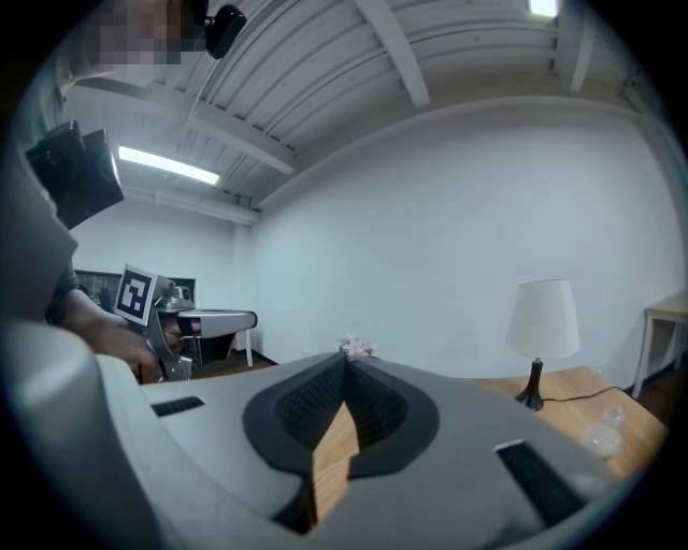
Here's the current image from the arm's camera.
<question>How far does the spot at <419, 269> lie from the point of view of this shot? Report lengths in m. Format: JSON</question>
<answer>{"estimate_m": 1.11}</answer>
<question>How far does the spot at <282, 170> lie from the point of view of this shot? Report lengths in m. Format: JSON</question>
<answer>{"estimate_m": 1.79}</answer>
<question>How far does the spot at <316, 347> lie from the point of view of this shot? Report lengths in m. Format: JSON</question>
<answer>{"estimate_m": 1.66}</answer>
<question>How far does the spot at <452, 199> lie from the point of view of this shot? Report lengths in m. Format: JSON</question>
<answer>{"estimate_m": 0.98}</answer>
